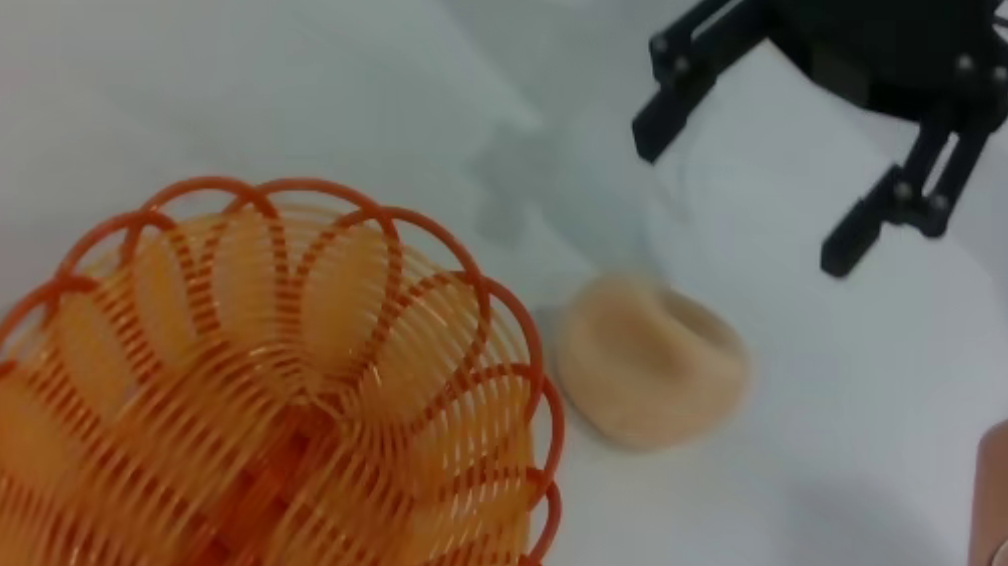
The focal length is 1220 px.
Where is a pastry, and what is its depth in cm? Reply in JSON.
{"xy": [651, 358], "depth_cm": 37.1}
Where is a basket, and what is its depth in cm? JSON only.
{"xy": [245, 500], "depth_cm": 29.9}
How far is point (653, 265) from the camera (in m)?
0.46
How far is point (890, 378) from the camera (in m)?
0.49
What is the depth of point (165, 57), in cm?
40.4
